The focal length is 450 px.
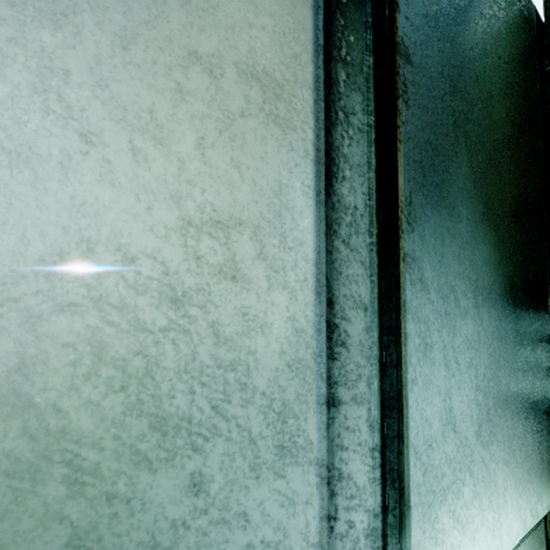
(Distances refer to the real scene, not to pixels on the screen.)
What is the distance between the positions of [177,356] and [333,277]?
438 millimetres

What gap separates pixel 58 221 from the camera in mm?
875

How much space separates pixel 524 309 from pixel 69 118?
1.97m

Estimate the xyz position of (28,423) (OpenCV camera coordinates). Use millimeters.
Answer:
(-451, 274, 804)

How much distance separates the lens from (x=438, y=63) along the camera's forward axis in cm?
157

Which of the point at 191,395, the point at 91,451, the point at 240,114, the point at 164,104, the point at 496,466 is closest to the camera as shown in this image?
the point at 91,451

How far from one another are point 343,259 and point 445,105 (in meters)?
0.81

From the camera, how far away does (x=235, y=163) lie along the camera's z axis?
1.06 metres

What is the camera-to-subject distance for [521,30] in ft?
7.79

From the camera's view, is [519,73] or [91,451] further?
[519,73]

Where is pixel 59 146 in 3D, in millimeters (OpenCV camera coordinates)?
(-423, -249, 896)

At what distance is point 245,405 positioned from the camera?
987mm

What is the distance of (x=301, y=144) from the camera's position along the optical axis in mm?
1144

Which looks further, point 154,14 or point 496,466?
point 496,466

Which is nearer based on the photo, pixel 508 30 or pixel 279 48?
pixel 279 48

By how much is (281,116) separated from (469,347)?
1.02 m

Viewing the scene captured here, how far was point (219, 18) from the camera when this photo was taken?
1.09 meters

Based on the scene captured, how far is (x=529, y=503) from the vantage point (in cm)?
188

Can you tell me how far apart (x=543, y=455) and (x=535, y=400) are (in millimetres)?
281

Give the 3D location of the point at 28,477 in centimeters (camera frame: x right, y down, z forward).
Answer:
(-45, 37, 79)

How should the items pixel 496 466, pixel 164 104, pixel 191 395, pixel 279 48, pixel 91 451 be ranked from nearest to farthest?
pixel 91 451, pixel 191 395, pixel 164 104, pixel 279 48, pixel 496 466

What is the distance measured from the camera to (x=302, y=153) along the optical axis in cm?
114

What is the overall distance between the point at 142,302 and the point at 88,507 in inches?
15.9
